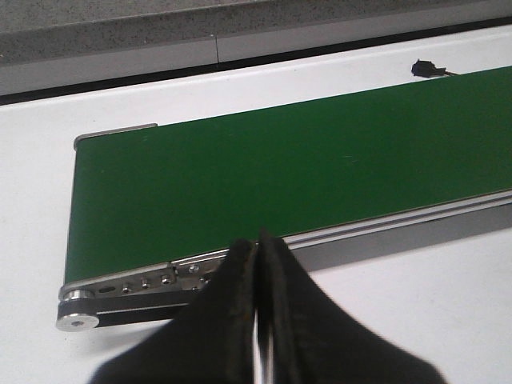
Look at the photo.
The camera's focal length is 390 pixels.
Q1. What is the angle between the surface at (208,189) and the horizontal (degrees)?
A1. 0

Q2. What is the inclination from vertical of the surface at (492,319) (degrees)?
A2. 90

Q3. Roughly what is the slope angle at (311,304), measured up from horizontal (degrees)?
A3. 43

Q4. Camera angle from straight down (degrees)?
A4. 37

